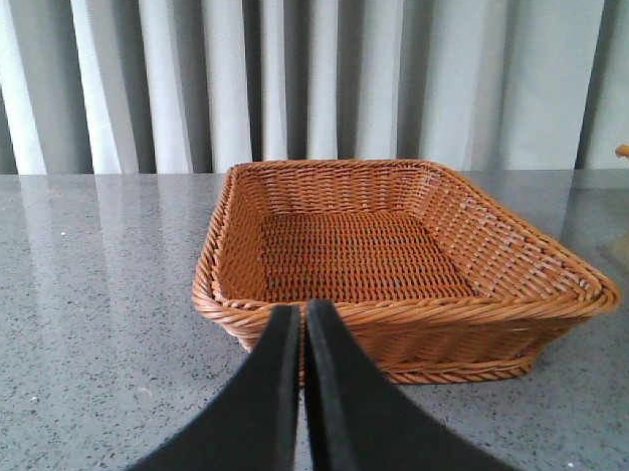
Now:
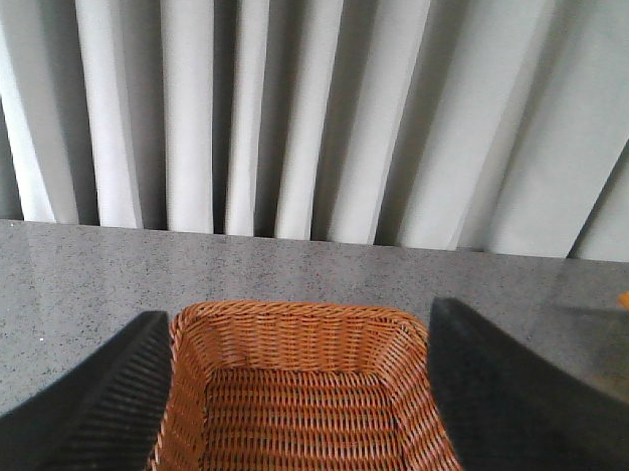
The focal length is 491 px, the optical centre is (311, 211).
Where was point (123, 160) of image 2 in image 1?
[175, 105]
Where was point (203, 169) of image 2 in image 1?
[241, 109]
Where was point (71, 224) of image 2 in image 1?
[133, 172]
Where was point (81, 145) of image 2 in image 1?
[141, 103]
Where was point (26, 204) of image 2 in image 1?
[96, 157]
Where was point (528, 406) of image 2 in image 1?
on the gripper
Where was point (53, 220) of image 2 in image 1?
[118, 168]
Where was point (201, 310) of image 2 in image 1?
[250, 165]
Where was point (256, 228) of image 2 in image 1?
hidden
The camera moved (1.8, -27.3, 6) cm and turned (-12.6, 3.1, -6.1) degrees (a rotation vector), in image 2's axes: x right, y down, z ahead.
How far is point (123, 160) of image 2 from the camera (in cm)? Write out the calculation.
Match in image 1: (175, 105)
Lens distortion: small
With the camera's turn undone = (175, 105) rotated by (12.6, -3.1, 6.1) degrees = (153, -36)
Disparity in y = -36 − 160 = -196 px
Pixels from centre = -36 − 211 = -247 px
Depth = (focal length × move down − pixels from centre × move ahead) ÷ disparity = (491 × (-27.3) − (-247) × 6) ÷ (-196) = (-13404.3 − (-1482)) ÷ (-196) = -11922.3 ÷ (-196) = 60.8 cm
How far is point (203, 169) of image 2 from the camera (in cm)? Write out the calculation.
Match in image 1: (241, 109)
Lens distortion: small
With the camera's turn undone = (241, 109) rotated by (12.6, -3.1, 6.1) degrees = (225, -22)
Disparity in y = -22 − 169 = -191 px
Pixels from centre = -22 − 211 = -233 px
Depth = (focal length × move down − pixels from centre × move ahead) ÷ disparity = (491 × (-27.3) − (-233) × 6) ÷ (-191) = (-13404.3 − (-1398)) ÷ (-191) = -12006.3 ÷ (-191) = 62.9 cm
